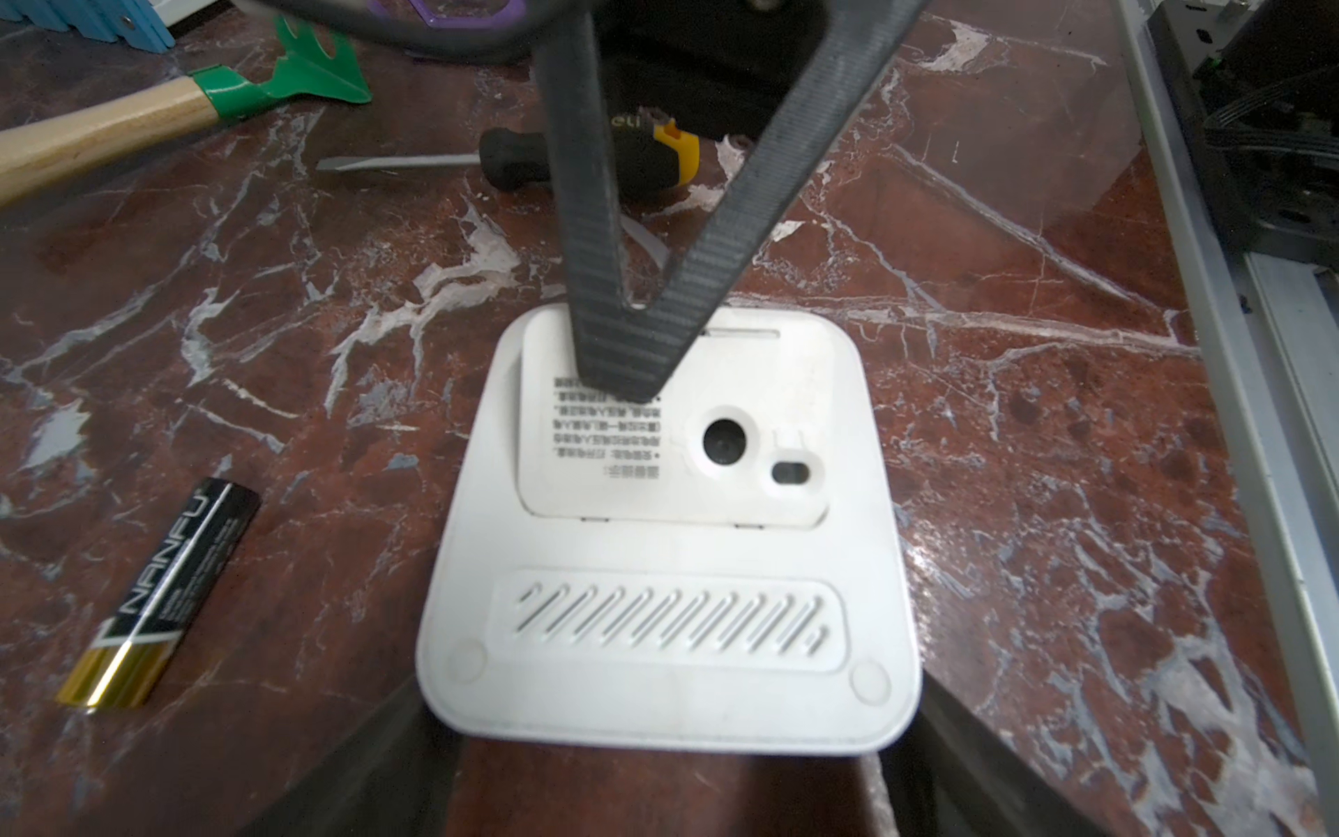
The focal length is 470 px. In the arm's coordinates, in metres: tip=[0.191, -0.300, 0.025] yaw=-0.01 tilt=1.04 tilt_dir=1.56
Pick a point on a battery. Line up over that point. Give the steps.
Battery: at (163, 600)
Going straight down, the gripper lands at: (668, 681)
Gap right in the picture ~ -0.116 m
Gap up in the picture ~ 0.016 m
Picture right, in the arm's axes = (cos(yaw), sin(yaw)) = (cos(-0.01), sin(-0.01)) = (1.000, -0.010)
Picture up, in the arm's axes = (-sin(yaw), cos(yaw)) = (0.010, 1.000)
Move = gap right * picture right + gap up * picture up = -0.116 * (1.000, -0.010) + 0.016 * (0.010, 1.000) = (-0.116, 0.017) m
Target = tip + move = (0.191, -0.300) + (-0.116, 0.017) = (0.075, -0.283) m
Distance to move = sqrt((-0.116)**2 + 0.017**2) = 0.117 m
Already lined up (within 0.02 m)? 0.117 >= 0.02, so no
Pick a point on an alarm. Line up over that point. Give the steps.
Alarm: at (667, 566)
Going straight down, the gripper lands at: (668, 681)
Gap right in the picture ~ 0.000 m
Gap up in the picture ~ 0.014 m
Picture right, in the arm's axes = (cos(yaw), sin(yaw)) = (cos(-0.01), sin(-0.01)) = (1.000, -0.010)
Picture up, in the arm's axes = (-sin(yaw), cos(yaw)) = (0.010, 1.000)
Move = gap right * picture right + gap up * picture up = 0.000 * (1.000, -0.010) + 0.014 * (0.010, 1.000) = (0.000, 0.014) m
Target = tip + move = (0.191, -0.300) + (0.000, 0.014) = (0.191, -0.286) m
Distance to move = sqrt(0.000**2 + 0.014**2) = 0.014 m
Already lined up (within 0.02 m)? 0.014 < 0.02, so yes
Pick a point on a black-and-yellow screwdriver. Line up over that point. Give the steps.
Black-and-yellow screwdriver: at (645, 161)
Going straight down, the gripper lands at: (668, 681)
Gap right in the picture ~ -0.009 m
Gap up in the picture ~ 0.166 m
Picture right, in the arm's axes = (cos(yaw), sin(yaw)) = (cos(-0.01), sin(-0.01)) = (1.000, -0.010)
Picture up, in the arm's axes = (-sin(yaw), cos(yaw)) = (0.010, 1.000)
Move = gap right * picture right + gap up * picture up = -0.009 * (1.000, -0.010) + 0.166 * (0.010, 1.000) = (-0.007, 0.166) m
Target = tip + move = (0.191, -0.300) + (-0.007, 0.166) = (0.184, -0.134) m
Distance to move = sqrt((-0.007)**2 + 0.166**2) = 0.166 m
Already lined up (within 0.02 m)? 0.166 >= 0.02, so no
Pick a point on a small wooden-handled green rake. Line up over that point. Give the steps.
Small wooden-handled green rake: at (146, 117)
Going straight down, the gripper lands at: (668, 681)
Gap right in the picture ~ -0.218 m
Gap up in the picture ~ 0.195 m
Picture right, in the arm's axes = (cos(yaw), sin(yaw)) = (cos(-0.01), sin(-0.01)) = (1.000, -0.010)
Picture up, in the arm's axes = (-sin(yaw), cos(yaw)) = (0.010, 1.000)
Move = gap right * picture right + gap up * picture up = -0.218 * (1.000, -0.010) + 0.195 * (0.010, 1.000) = (-0.216, 0.197) m
Target = tip + move = (0.191, -0.300) + (-0.216, 0.197) = (-0.025, -0.103) m
Distance to move = sqrt((-0.216)**2 + 0.197**2) = 0.292 m
Already lined up (within 0.02 m)? 0.292 >= 0.02, so no
